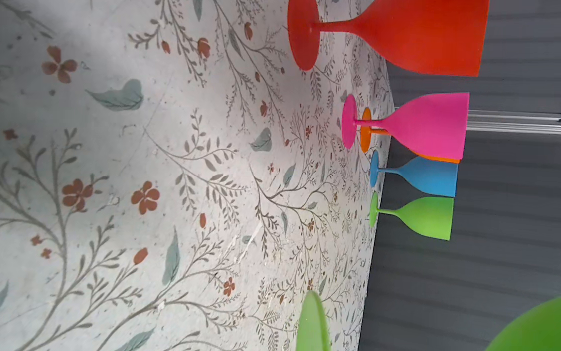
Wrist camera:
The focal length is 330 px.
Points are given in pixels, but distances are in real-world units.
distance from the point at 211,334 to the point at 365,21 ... 275 mm
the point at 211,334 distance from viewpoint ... 251 mm
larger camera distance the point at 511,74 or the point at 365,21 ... The point at 511,74
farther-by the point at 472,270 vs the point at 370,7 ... 422 mm
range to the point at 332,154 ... 453 mm
